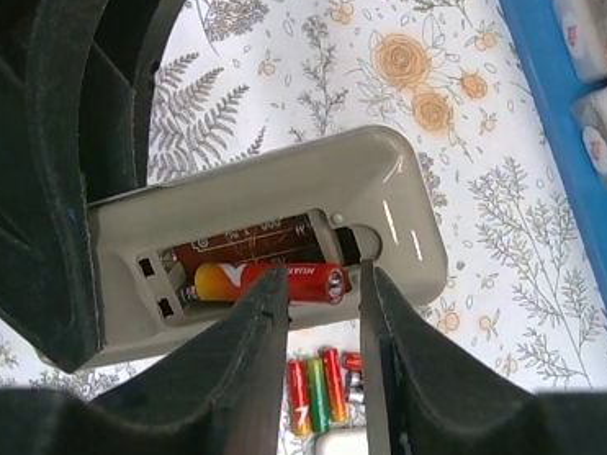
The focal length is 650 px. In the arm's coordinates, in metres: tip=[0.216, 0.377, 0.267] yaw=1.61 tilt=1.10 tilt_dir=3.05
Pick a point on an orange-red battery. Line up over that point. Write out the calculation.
Orange-red battery: pixel (319, 283)
Where the gripper would land: (315, 282)
Gap right in the image ≈ 0.001 m
Gap up in the image ≈ 0.000 m
Image right, in the arm's axes = (cos(yaw), sin(yaw)) = (cos(1.61), sin(1.61)) = (-0.039, 0.999)
Image up, in the arm's axes = (-sin(yaw), cos(yaw)) = (-0.999, -0.039)
Move = gap right × image right + gap up × image up = 0.001 × (-0.039, 0.999) + 0.000 × (-0.999, -0.039) = (0.000, 0.001) m
Goal = tip + move = (0.216, 0.377) + (0.000, 0.001) = (0.216, 0.378) m
Length of the move = √(0.000² + 0.001²) = 0.001 m
Lined up to begin with (within 0.02 m)? 0.001 < 0.02, so yes
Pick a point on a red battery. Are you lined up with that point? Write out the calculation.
Red battery: pixel (298, 370)
Where the gripper would land: (315, 282)
Gap right in the image ≈ 0.044 m (as if seen from straight overhead; perspective puts the point's pixel left of the landing spot)
Gap up in the image ≈ -0.032 m
Image right, in the arm's axes = (cos(yaw), sin(yaw)) = (cos(1.61), sin(1.61)) = (-0.039, 0.999)
Image up, in the arm's axes = (-sin(yaw), cos(yaw)) = (-0.999, -0.039)
Move = gap right × image right + gap up × image up = 0.044 × (-0.039, 0.999) + (-0.032) × (-0.999, -0.039) = (0.030, 0.045) m
Goal = tip + move = (0.216, 0.377) + (0.030, 0.045) = (0.246, 0.422) m
Length of the move = √(0.030² + 0.045²) = 0.054 m
Lined up (within 0.02 m)? 0.054 ≥ 0.02, so no
